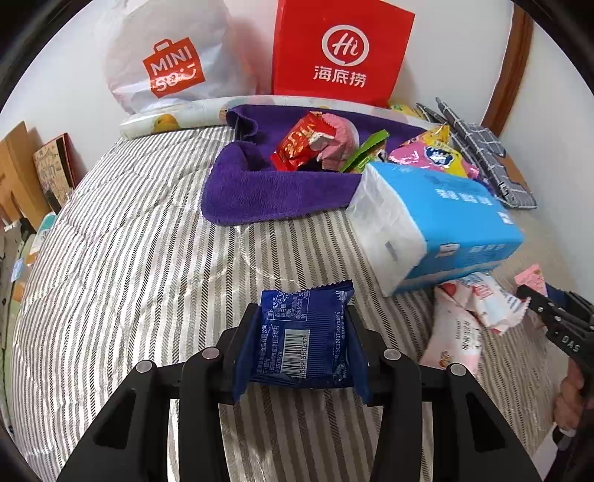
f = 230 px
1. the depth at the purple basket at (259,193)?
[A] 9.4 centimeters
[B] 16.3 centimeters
[B] 16.3 centimeters
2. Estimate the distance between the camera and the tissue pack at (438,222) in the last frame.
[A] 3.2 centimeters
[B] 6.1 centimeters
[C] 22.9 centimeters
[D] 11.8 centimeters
[D] 11.8 centimeters
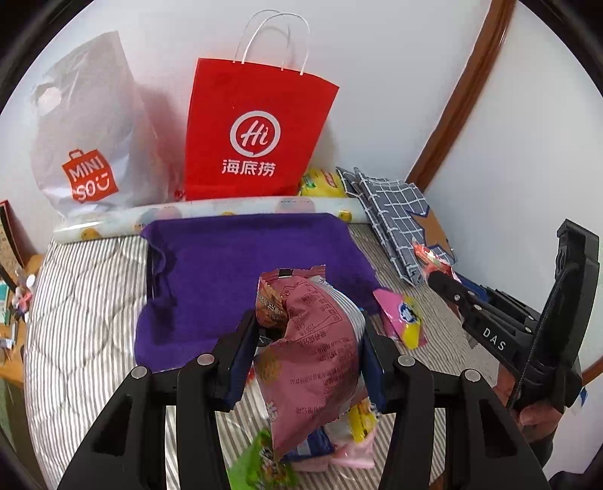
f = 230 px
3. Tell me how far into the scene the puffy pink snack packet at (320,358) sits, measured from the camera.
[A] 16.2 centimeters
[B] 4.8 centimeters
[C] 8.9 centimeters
[C] 8.9 centimeters
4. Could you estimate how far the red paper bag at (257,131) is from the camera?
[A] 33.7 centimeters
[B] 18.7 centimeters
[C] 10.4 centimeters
[A] 33.7 centimeters
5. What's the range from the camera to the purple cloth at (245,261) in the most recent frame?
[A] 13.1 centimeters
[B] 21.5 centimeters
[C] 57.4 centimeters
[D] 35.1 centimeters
[D] 35.1 centimeters
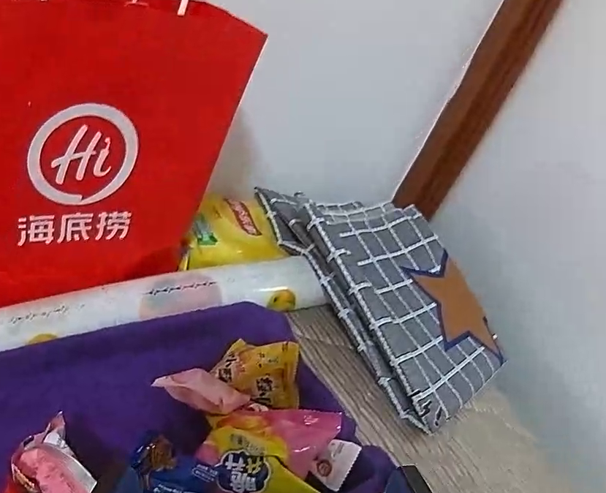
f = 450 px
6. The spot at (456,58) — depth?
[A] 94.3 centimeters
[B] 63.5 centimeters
[B] 63.5 centimeters
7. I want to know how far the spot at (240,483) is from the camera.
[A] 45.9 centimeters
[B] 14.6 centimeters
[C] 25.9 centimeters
[C] 25.9 centimeters
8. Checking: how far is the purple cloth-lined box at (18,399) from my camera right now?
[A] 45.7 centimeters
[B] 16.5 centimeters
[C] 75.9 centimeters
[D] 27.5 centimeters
[D] 27.5 centimeters
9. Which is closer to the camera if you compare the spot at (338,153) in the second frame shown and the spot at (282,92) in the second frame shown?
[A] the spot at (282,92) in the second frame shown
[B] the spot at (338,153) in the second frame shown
[A] the spot at (282,92) in the second frame shown
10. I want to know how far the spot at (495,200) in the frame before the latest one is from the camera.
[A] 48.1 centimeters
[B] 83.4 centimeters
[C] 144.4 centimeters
[A] 48.1 centimeters
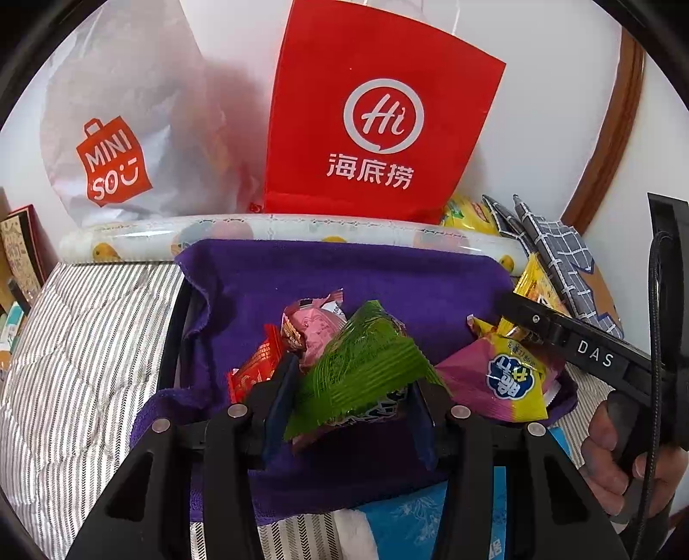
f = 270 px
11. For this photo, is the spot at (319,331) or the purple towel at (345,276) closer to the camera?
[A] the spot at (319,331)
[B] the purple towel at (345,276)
[A] the spot at (319,331)
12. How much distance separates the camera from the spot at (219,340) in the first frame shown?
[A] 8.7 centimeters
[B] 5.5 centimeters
[A] 8.7 centimeters
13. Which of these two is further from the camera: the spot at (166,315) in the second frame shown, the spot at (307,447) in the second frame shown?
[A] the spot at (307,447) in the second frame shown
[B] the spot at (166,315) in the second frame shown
[B] the spot at (166,315) in the second frame shown
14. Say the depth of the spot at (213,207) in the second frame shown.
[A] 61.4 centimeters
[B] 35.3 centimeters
[B] 35.3 centimeters
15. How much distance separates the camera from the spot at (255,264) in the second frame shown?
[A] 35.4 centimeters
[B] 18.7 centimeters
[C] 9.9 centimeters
[A] 35.4 centimeters
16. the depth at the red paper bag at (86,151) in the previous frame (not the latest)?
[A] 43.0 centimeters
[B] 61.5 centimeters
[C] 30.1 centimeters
[C] 30.1 centimeters
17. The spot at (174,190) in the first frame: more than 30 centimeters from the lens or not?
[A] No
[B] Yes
[A] No
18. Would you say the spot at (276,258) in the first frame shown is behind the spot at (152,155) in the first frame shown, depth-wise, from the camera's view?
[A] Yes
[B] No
[B] No
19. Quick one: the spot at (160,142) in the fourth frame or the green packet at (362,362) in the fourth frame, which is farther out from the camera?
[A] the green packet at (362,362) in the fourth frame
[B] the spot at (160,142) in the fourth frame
[B] the spot at (160,142) in the fourth frame
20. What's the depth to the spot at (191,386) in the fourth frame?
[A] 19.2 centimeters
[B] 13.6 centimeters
[B] 13.6 centimeters
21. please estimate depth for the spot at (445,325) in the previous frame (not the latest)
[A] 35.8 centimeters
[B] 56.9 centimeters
[B] 56.9 centimeters
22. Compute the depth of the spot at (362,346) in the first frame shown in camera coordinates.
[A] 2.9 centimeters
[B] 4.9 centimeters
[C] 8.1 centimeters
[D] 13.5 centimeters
[C] 8.1 centimeters
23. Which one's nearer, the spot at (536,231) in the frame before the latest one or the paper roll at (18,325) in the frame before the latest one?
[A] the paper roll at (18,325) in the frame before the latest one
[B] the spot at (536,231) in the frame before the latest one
[A] the paper roll at (18,325) in the frame before the latest one
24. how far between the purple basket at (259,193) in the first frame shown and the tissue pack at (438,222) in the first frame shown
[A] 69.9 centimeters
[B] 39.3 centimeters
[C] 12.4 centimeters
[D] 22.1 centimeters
[C] 12.4 centimeters
